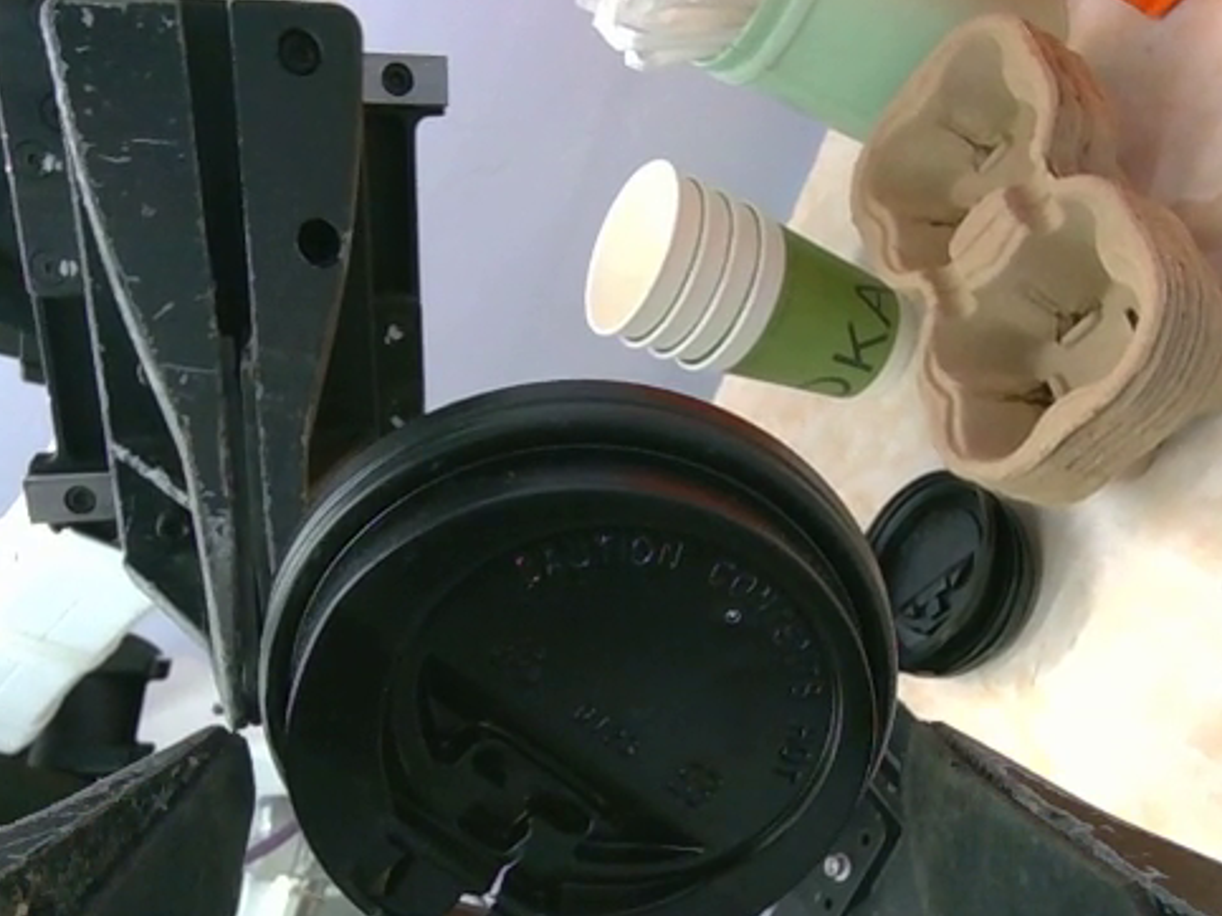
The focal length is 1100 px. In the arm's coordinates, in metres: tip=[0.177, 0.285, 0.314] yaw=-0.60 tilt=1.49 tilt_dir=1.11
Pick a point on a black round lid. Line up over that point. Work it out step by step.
Black round lid: pixel (578, 656)
Spot straight below the gripper: (651, 761)
Offset right in the image ≈ 0.007 m, ignoring height (the point only appears left of the landing spot because of the viewpoint)
Offset up in the image ≈ 0.010 m
Image right, in the arm's axes = (cos(yaw), sin(yaw)) = (cos(-0.60), sin(-0.60)) = (0.825, -0.565)
Image up, in the arm's axes = (-sin(yaw), cos(yaw)) = (0.565, 0.825)
Move = offset right · image right + offset up · image up = 0.007 · (0.825, -0.565) + 0.010 · (0.565, 0.825) = (0.011, 0.004) m
New position = tip + move = (0.177, 0.285) + (0.011, 0.004) = (0.188, 0.289) m
Distance to move = √(0.011² + 0.004²) = 0.012 m
Lined up before moving (within 0.02 m)? 0.012 < 0.02, so yes
